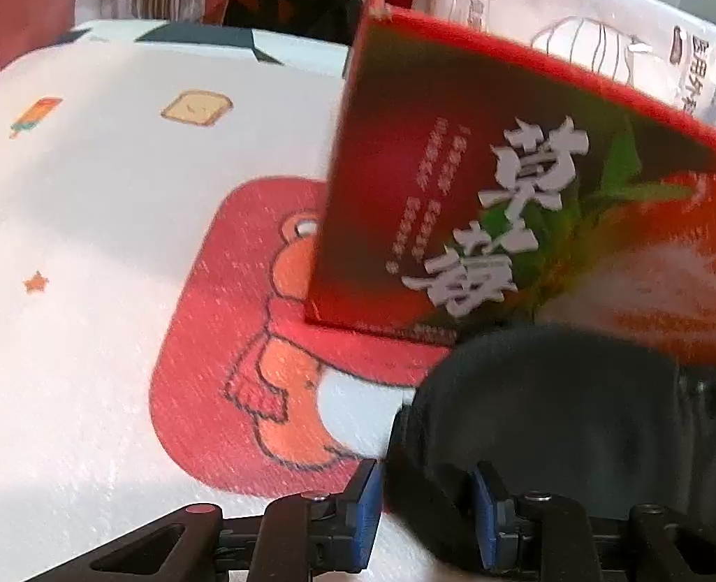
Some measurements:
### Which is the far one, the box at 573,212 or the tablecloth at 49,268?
the tablecloth

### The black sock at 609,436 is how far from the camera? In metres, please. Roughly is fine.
0.14 metres

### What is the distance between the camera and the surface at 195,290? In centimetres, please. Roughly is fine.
21 centimetres

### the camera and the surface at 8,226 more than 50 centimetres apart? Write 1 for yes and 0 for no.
0

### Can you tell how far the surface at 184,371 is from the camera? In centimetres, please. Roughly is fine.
18 centimetres

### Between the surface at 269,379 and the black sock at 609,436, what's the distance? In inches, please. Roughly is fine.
5 inches

